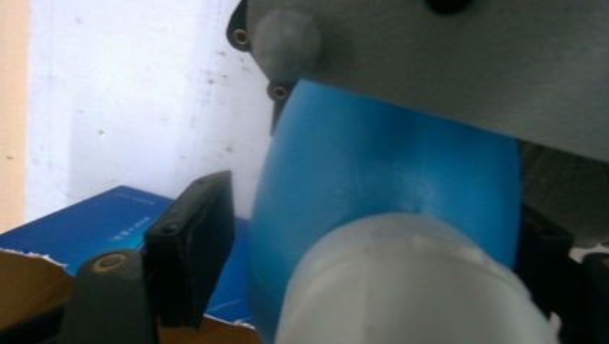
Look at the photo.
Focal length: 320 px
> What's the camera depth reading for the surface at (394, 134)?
67 millimetres
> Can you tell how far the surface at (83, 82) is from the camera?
359 millimetres
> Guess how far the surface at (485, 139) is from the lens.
70 millimetres
